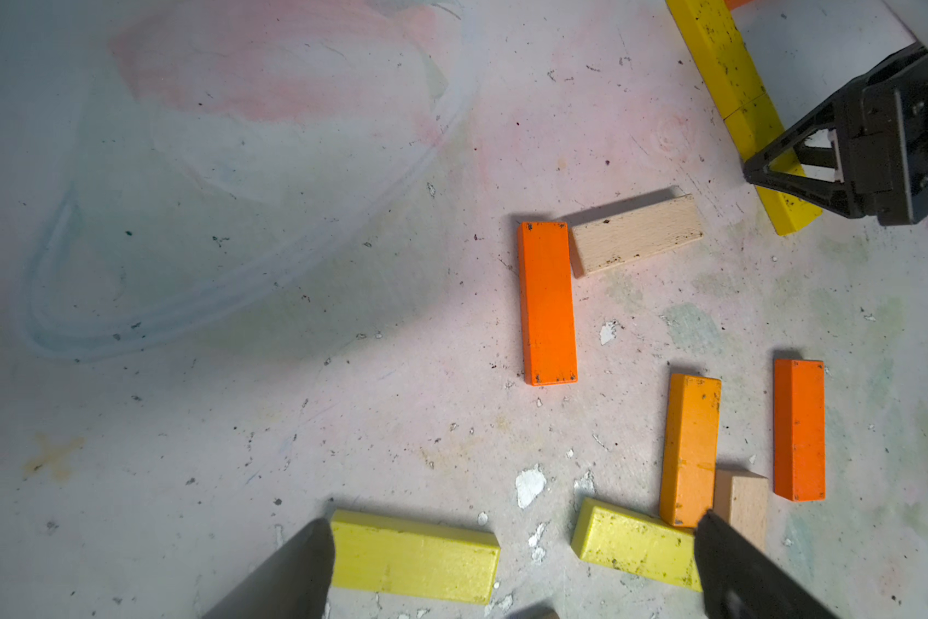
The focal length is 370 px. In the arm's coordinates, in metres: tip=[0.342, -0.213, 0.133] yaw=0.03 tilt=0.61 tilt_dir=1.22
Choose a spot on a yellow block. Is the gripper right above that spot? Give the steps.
Yellow block: at (621, 540)
Where the gripper would land: (463, 423)
Offset right in the picture: about 0.091 m
Offset up in the picture: about -0.065 m
Picture right, in the arm's axes = (cos(yaw), sin(yaw)) = (cos(0.03), sin(0.03)) = (1.000, 0.030)
Picture up, in the arm's axes = (-sin(yaw), cos(yaw)) = (-0.030, 1.000)
Move = offset right * picture right + offset up * picture up = 0.091 * (1.000, 0.030) + (-0.065) * (-0.030, 1.000) = (0.093, -0.062) m
New position = tip + move = (0.342, -0.213) + (0.093, -0.062) = (0.435, -0.275) m
Distance to move = sqrt(0.093^2 + (-0.062)^2) = 0.112 m
Lined up (within 0.02 m)? 0.112 >= 0.02, so no
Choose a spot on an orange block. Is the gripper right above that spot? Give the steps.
Orange block: at (545, 273)
Where the gripper would land: (463, 423)
Offset right in the picture: about 0.045 m
Offset up in the picture: about 0.080 m
Picture right, in the arm's axes = (cos(yaw), sin(yaw)) = (cos(0.03), sin(0.03)) = (1.000, 0.030)
Picture up, in the arm's axes = (-sin(yaw), cos(yaw)) = (-0.030, 1.000)
Move = offset right * picture right + offset up * picture up = 0.045 * (1.000, 0.030) + 0.080 * (-0.030, 1.000) = (0.043, 0.081) m
New position = tip + move = (0.342, -0.213) + (0.043, 0.081) = (0.385, -0.132) m
Distance to move = sqrt(0.043^2 + 0.081^2) = 0.092 m
Lined up (within 0.02 m)? 0.092 >= 0.02, so no
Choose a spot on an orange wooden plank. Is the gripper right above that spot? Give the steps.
Orange wooden plank: at (695, 394)
Where the gripper would land: (463, 423)
Offset right in the picture: about 0.142 m
Offset up in the picture: about 0.012 m
Picture right, in the arm's axes = (cos(yaw), sin(yaw)) = (cos(0.03), sin(0.03)) = (1.000, 0.030)
Picture up, in the arm's axes = (-sin(yaw), cos(yaw)) = (-0.030, 1.000)
Move = offset right * picture right + offset up * picture up = 0.142 * (1.000, 0.030) + 0.012 * (-0.030, 1.000) = (0.142, 0.016) m
New position = tip + move = (0.342, -0.213) + (0.142, 0.016) = (0.484, -0.197) m
Distance to move = sqrt(0.142^2 + 0.016^2) = 0.143 m
Lined up (within 0.02 m)? 0.143 >= 0.02, so no
